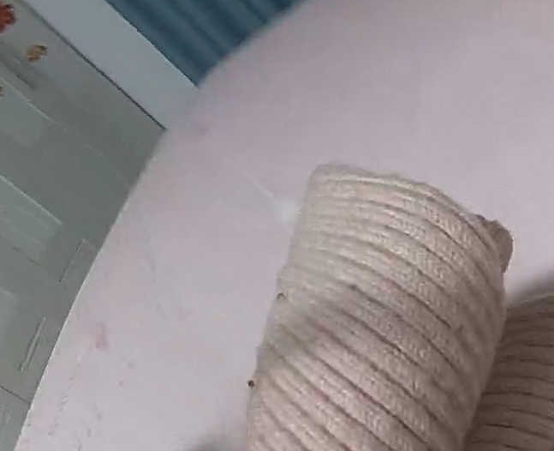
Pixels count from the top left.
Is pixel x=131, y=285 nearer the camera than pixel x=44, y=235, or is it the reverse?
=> Pixel x=131, y=285 is in front.
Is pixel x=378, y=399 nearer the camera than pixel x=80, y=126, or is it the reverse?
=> Pixel x=378, y=399 is in front.
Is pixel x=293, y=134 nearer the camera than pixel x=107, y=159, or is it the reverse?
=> Pixel x=293, y=134 is in front.
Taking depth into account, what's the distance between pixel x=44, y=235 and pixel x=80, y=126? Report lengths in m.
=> 0.6 metres or so.
